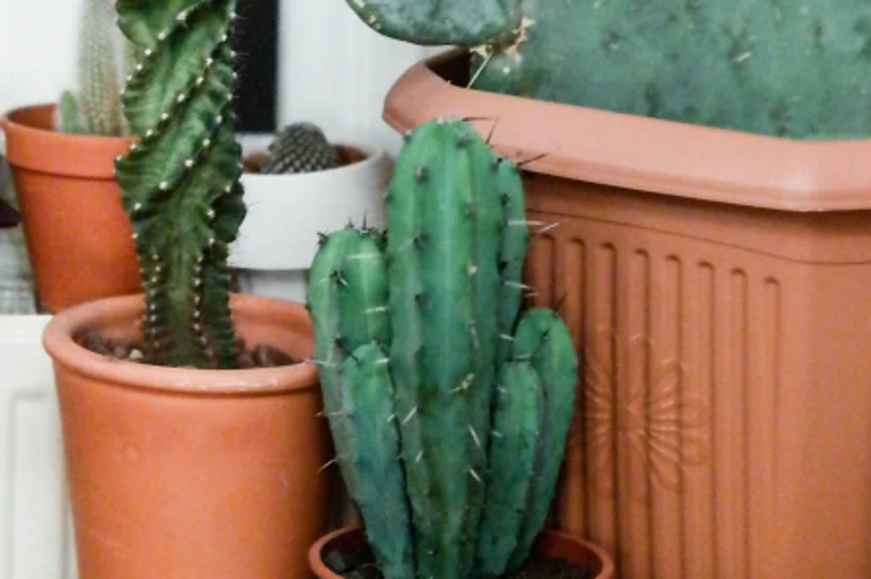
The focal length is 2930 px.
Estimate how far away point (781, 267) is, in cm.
109.8
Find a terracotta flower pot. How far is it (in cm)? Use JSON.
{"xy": [194, 542], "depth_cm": 116.0}
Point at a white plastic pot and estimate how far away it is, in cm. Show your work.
Location: (302, 218)
Opposite edges: (235, 268), (384, 153)
Size in the image = √((384 − 235)² + (268 − 153)²) = 188 px
Real size ≈ 8.2 cm
Depth = focal length × real size ÷ size in the image = 2930 × 8.2 ÷ 188 = 127.8 cm
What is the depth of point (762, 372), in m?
1.111
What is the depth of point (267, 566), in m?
1.176
